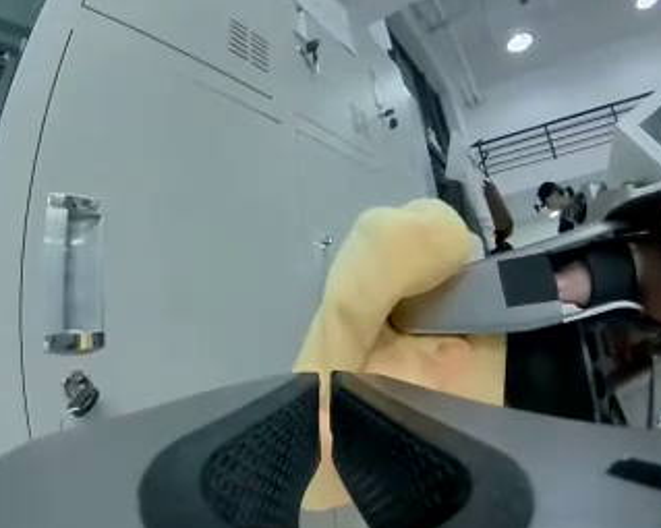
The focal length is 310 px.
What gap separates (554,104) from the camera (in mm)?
5311

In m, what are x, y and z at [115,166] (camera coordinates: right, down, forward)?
(-0.171, -0.073, 0.210)

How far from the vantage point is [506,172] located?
6.042m

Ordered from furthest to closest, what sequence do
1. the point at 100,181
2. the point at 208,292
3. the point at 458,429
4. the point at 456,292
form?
1. the point at 208,292
2. the point at 100,181
3. the point at 456,292
4. the point at 458,429

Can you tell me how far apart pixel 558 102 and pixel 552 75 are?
2.154 ft

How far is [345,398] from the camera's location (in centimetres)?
10.2

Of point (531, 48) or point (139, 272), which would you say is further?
point (531, 48)

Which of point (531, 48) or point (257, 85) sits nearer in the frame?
point (257, 85)

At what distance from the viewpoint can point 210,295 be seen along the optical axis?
275mm

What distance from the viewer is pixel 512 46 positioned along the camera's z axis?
482.9 centimetres

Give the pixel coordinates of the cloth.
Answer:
[386,286]

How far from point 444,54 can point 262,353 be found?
6.405 meters

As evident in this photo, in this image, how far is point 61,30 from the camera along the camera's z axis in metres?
0.164

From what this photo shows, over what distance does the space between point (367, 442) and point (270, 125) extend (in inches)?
14.57

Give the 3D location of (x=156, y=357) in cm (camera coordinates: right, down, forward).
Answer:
(-13.5, 7.6, 22.8)

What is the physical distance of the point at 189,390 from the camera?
0.810 feet

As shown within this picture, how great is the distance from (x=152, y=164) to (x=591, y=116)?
785.0cm

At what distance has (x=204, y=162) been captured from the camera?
0.283 meters
